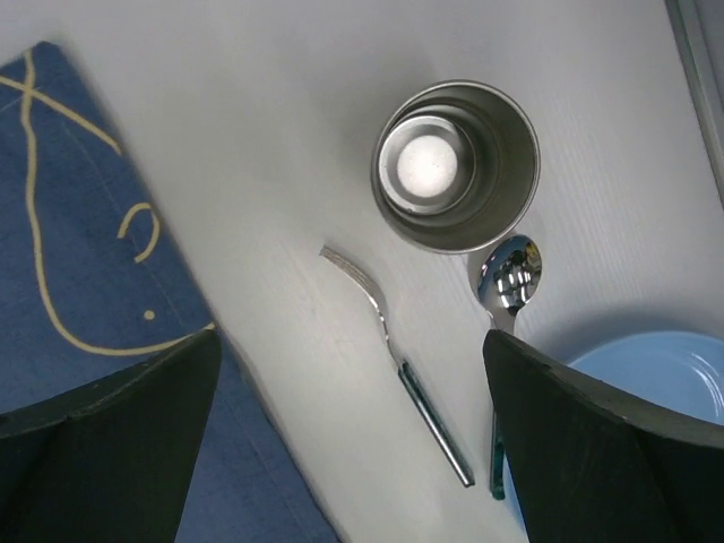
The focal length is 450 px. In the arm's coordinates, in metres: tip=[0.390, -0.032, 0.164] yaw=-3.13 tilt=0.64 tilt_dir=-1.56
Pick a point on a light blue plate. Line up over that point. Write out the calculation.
Light blue plate: pixel (672, 370)
Where the gripper would land: (352, 255)
Error right in the image ~ 0.229 m
Error up in the image ~ -0.082 m
Image right, in the arm's axes = (cos(yaw), sin(yaw)) = (cos(-3.13), sin(-3.13)) = (-1.000, -0.012)
Image up, in the arm's axes = (-sin(yaw), cos(yaw)) = (0.012, -1.000)
Move = error right * image right + error up * image up = 0.229 * (-1.000, -0.012) + (-0.082) * (0.012, -1.000) = (-0.230, 0.079) m
New position = tip + move = (0.390, -0.032) + (-0.230, 0.079) = (0.160, 0.047) m
Distance to move = sqrt((-0.230)**2 + 0.079**2) = 0.243 m
Lined up to begin with (within 0.02 m)? 0.243 >= 0.02, so no
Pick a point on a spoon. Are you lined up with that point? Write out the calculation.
Spoon: pixel (511, 270)
Where the gripper would land: (352, 255)
Error right in the image ~ 0.097 m
Error up in the image ~ -0.004 m
Image right, in the arm's axes = (cos(yaw), sin(yaw)) = (cos(-3.13), sin(-3.13)) = (-1.000, -0.012)
Image up, in the arm's axes = (-sin(yaw), cos(yaw)) = (0.012, -1.000)
Move = error right * image right + error up * image up = 0.097 * (-1.000, -0.012) + (-0.004) * (0.012, -1.000) = (-0.097, 0.003) m
New position = tip + move = (0.390, -0.032) + (-0.097, 0.003) = (0.293, -0.029) m
Distance to move = sqrt((-0.097)**2 + 0.003**2) = 0.097 m
Lined up (within 0.02 m)? 0.097 >= 0.02, so no
